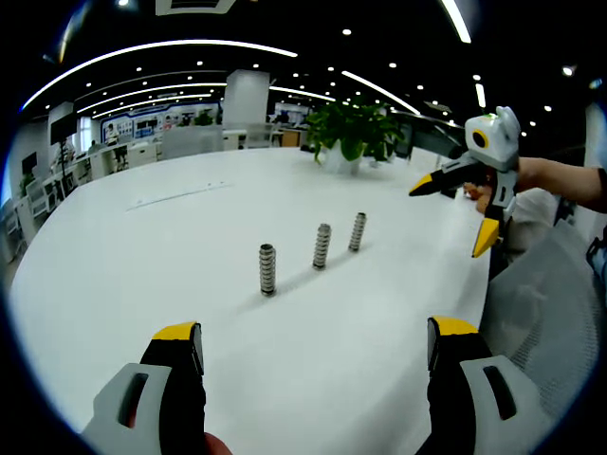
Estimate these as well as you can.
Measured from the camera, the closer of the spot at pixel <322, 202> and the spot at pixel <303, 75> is the spot at pixel <322, 202>.
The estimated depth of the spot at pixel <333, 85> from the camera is 521.9 cm.
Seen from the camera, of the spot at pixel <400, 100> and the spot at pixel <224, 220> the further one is the spot at pixel <400, 100>.
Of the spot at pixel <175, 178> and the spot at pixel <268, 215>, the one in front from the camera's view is the spot at pixel <268, 215>.
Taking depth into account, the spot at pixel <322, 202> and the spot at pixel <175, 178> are 46.8 cm apart.
